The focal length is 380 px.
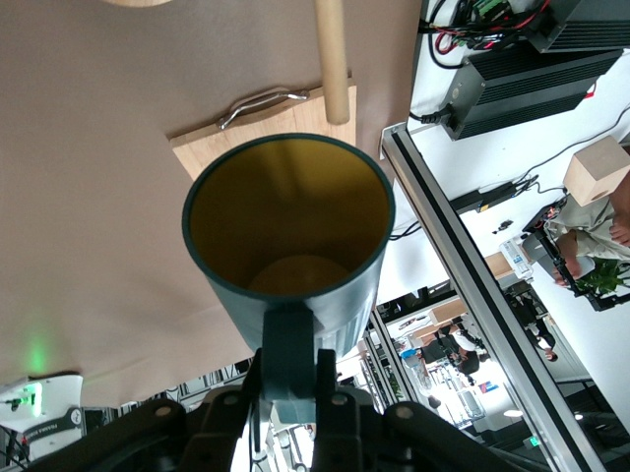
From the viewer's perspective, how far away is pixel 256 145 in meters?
0.17

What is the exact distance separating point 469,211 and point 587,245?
115.5cm

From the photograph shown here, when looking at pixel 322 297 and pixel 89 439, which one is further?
pixel 322 297

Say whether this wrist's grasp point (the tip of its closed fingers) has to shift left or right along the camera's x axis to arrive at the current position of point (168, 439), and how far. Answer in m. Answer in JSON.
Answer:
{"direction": "left", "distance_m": 0.031}

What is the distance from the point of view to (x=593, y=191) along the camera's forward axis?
1018 millimetres

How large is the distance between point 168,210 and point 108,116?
199 millimetres

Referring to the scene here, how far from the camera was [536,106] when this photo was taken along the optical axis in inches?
23.81

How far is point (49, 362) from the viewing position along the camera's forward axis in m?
0.93

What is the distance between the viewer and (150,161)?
0.48 meters

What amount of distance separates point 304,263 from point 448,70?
1.480 ft

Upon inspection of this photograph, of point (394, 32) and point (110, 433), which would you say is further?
point (394, 32)

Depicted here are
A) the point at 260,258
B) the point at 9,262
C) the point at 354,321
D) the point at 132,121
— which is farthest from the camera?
the point at 9,262

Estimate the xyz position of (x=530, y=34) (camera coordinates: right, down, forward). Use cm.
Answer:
(27.9, -27.1, 49.7)

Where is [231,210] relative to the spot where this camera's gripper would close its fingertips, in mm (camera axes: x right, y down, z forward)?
(-31, -76, 19)

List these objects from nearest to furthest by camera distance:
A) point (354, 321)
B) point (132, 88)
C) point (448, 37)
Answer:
point (354, 321)
point (132, 88)
point (448, 37)

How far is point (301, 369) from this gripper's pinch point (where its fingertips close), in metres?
0.04

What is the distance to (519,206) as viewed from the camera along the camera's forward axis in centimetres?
121.3

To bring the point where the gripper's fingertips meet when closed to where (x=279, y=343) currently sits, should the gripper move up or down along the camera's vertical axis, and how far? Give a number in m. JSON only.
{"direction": "up", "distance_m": 0.027}

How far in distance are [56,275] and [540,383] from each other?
2.366 feet

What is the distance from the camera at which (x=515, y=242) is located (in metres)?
1.60

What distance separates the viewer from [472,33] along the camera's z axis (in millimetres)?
446

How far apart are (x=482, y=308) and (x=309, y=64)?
1.190 feet

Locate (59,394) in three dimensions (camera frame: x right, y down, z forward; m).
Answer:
(-0.689, 0.412, 1.008)

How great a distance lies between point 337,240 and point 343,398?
11.1 cm

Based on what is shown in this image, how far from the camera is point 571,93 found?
60.6 cm

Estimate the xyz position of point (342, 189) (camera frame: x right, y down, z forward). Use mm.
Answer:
(12, -25, 185)

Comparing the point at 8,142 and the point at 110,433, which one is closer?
the point at 110,433
